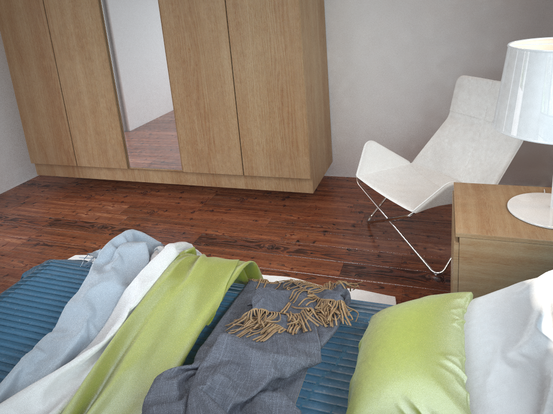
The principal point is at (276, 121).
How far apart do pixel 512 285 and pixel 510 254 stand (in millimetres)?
252

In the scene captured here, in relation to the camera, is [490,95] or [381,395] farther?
[490,95]

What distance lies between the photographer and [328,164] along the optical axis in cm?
327

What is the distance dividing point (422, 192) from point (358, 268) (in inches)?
19.9

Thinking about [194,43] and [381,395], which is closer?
[381,395]

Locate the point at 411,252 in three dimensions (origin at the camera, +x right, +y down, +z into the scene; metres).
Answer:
(0.69, 0.67, 2.40)

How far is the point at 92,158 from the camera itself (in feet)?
11.0

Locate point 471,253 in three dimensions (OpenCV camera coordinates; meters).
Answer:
(0.65, 0.44, 1.57)

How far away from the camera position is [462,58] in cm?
294

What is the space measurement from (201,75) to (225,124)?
336 mm

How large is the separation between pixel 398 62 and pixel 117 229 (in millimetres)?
2070

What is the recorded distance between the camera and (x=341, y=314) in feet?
4.70

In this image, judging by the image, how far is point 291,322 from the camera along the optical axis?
142 centimetres

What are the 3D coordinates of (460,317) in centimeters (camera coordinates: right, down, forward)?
(48, 51, 122)

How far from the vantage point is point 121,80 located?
3110mm

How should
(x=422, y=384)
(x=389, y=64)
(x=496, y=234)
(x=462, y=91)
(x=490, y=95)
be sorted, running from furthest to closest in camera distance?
(x=389, y=64) > (x=462, y=91) > (x=490, y=95) > (x=496, y=234) > (x=422, y=384)

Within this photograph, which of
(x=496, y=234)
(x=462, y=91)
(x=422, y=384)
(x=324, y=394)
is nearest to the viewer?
(x=422, y=384)

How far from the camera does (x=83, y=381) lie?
4.06ft

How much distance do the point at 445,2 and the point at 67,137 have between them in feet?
8.90

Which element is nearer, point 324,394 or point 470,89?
point 324,394

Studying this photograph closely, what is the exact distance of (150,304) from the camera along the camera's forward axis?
1.53 metres

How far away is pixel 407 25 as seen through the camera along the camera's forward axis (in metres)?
2.99

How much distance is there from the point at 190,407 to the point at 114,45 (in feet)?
8.02
